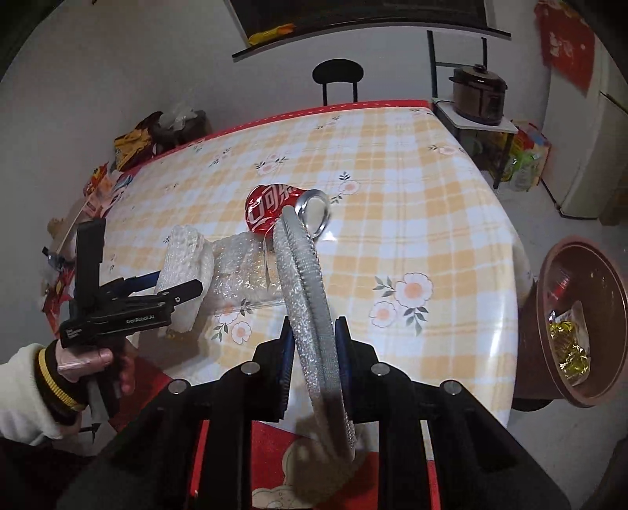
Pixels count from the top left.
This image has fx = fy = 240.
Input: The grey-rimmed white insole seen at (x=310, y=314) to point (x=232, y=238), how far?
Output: 9.8 inches
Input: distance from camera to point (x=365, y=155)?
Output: 14.4 inches
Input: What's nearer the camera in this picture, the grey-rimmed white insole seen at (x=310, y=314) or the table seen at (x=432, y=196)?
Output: the grey-rimmed white insole
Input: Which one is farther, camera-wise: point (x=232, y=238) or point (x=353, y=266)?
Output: point (x=232, y=238)
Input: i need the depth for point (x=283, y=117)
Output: 21.8 inches
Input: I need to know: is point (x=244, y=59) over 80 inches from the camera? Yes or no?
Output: no
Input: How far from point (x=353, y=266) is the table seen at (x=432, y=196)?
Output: 5.4 inches
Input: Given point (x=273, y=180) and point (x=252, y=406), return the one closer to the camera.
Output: point (x=252, y=406)
